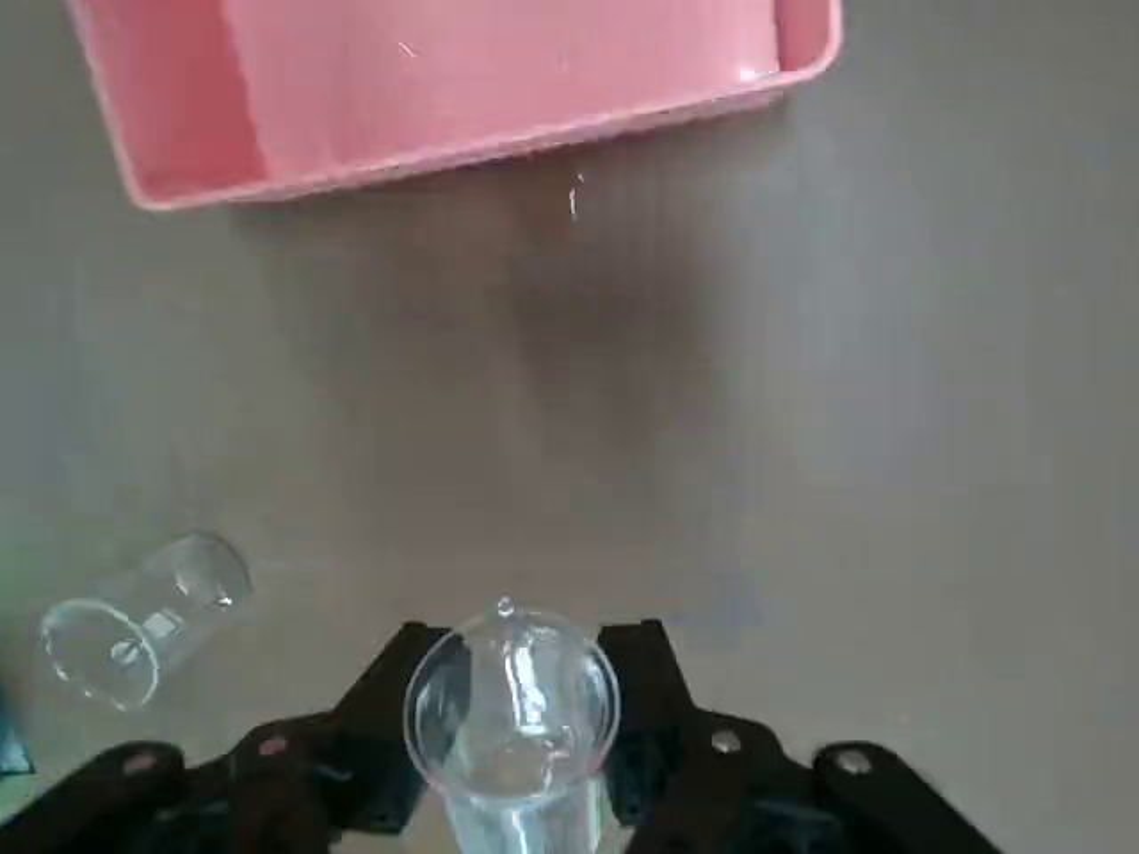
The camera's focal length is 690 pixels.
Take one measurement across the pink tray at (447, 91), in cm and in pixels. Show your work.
Physical span ~ 31.1 cm
Edge pixels: (100, 104), (762, 104)
Span in pixels = 762 - 100 = 662 px
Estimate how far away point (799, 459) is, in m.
0.40
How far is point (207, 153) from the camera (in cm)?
36.6
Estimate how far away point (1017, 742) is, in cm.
42.2
